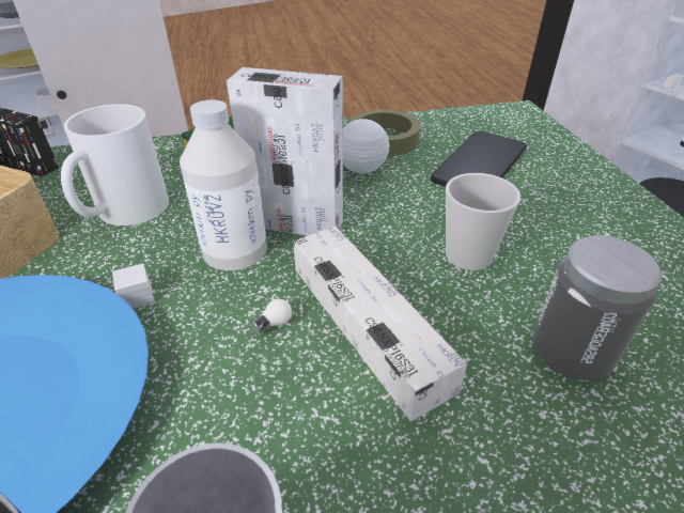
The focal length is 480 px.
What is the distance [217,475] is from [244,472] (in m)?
0.017

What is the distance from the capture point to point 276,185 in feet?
1.602

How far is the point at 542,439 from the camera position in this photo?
340 mm

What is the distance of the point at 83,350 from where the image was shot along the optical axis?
39.4 centimetres

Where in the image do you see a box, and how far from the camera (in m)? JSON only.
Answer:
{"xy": [293, 144], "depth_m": 0.454}

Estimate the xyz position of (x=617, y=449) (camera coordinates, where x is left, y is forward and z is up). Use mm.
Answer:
(-191, 334, -134)

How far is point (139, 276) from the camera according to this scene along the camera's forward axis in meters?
0.432

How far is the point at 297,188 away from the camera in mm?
484

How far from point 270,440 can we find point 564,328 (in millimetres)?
228

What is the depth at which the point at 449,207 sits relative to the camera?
1.466 feet

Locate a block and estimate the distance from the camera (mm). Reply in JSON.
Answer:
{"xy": [134, 285], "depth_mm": 424}

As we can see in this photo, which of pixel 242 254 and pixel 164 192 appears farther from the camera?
pixel 164 192

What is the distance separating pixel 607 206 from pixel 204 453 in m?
0.517

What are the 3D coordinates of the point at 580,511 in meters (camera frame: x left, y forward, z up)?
(-0.150, 0.303, -0.160)

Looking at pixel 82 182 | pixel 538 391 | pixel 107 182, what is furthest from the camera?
pixel 82 182

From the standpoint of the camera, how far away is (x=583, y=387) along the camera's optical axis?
373 mm

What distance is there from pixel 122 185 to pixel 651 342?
20.60 inches

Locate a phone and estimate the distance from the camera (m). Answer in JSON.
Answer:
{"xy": [480, 157], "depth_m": 0.636}

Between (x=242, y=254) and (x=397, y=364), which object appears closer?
(x=397, y=364)

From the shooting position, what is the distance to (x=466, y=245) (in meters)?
0.456

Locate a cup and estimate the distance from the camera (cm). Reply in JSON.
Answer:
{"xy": [473, 226], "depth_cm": 43.6}
